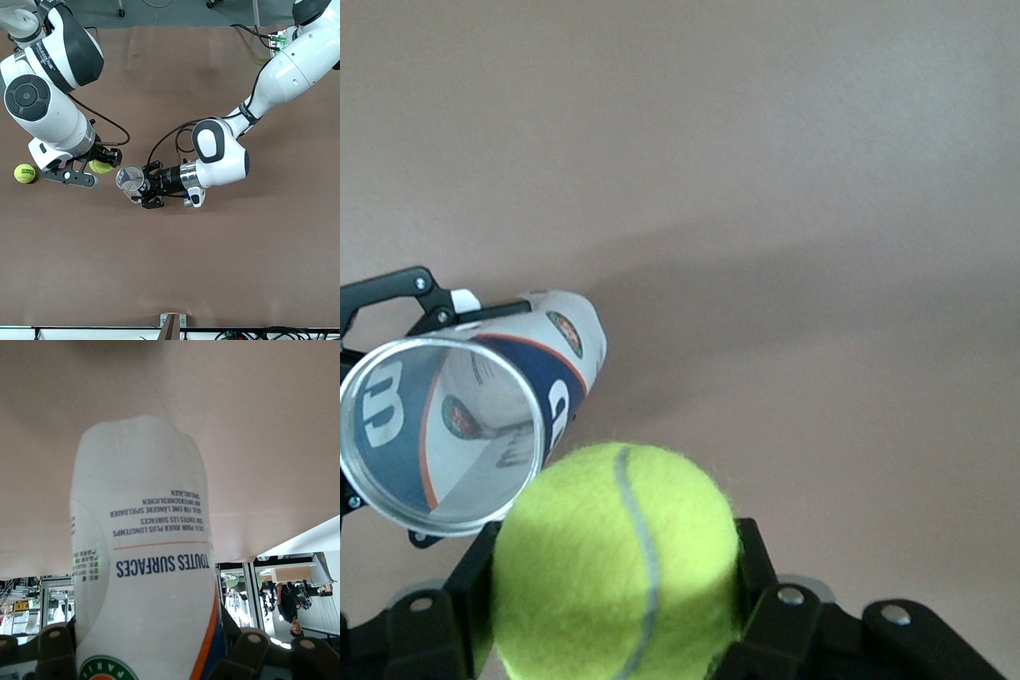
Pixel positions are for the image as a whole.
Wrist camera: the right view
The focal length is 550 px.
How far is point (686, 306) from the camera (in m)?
0.447
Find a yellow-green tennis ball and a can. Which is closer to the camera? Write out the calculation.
Yellow-green tennis ball: at (618, 560), depth ≈ 12.2 cm
Can: at (456, 433), depth ≈ 27.0 cm
Comparison: 12.2 < 27.0
Closer to the camera: yellow-green tennis ball
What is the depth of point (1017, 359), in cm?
43.9
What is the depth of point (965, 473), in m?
0.465
